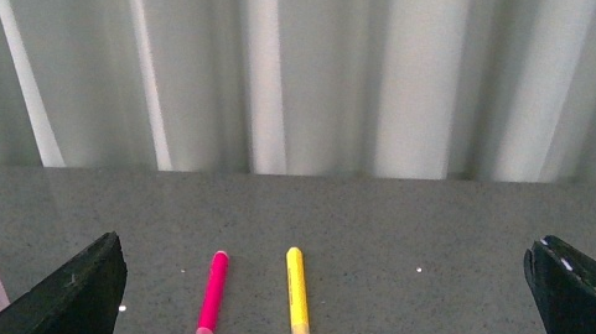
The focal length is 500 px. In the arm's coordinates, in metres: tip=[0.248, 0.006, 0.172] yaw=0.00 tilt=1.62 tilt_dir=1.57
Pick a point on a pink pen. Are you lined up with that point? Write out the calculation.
Pink pen: pixel (207, 322)
Going straight down, the gripper lands: below the image
Error right in the image ≈ -0.078 m
Error up in the image ≈ 0.230 m
Image right, in the arm's axes = (cos(yaw), sin(yaw)) = (cos(0.00), sin(0.00)) = (1.000, 0.000)
Image up, in the arm's axes = (-sin(yaw), cos(yaw)) = (0.000, 1.000)
Move = error right × image right + error up × image up = -0.078 × (1.000, 0.000) + 0.230 × (0.000, 1.000) = (-0.078, 0.230) m
New position = tip + move = (0.248, 0.006) + (-0.078, 0.230) = (0.170, 0.236) m
Distance to move = √((-0.078)² + 0.230²) = 0.243 m
Lined up (within 0.02 m)? 0.243 ≥ 0.02, so no
